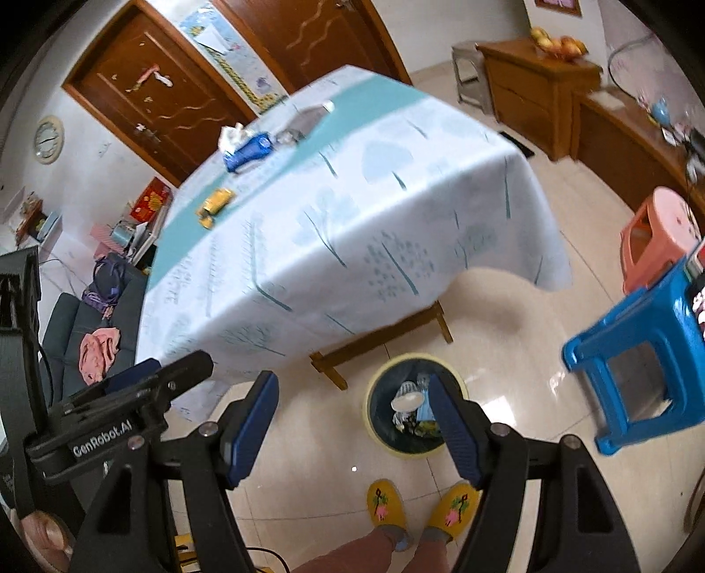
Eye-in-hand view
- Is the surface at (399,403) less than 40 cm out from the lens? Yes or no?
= no
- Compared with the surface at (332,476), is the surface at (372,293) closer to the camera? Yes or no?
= yes
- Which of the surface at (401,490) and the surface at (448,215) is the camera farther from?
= surface at (401,490)
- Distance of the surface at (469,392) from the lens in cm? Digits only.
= 71.7
